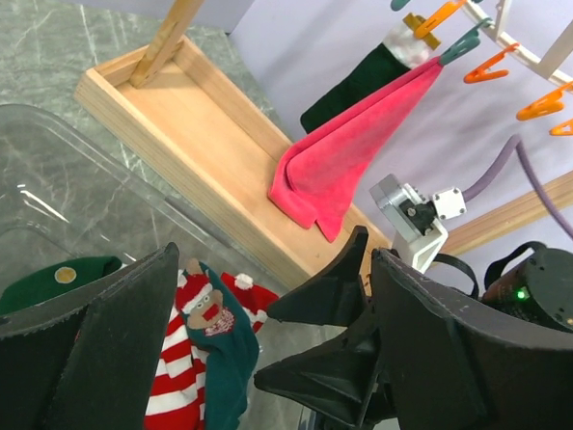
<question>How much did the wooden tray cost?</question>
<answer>Can't tell from the photo.</answer>
<question>Tell which is farther away: the spot at (268, 211) or the teal peg at (464, 44).</question>
<answer>The spot at (268, 211) sits farther back.</answer>
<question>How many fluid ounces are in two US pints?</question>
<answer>32 fluid ounces</answer>
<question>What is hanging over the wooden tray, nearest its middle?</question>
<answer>It is a red piece of fabric held up by a clip.</answer>
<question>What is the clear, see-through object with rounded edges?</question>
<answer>It is a transparent plastic bin.</answer>
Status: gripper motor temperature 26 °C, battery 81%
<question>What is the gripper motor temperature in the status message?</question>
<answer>The gripper motor temperature is 26 °C.</answer>
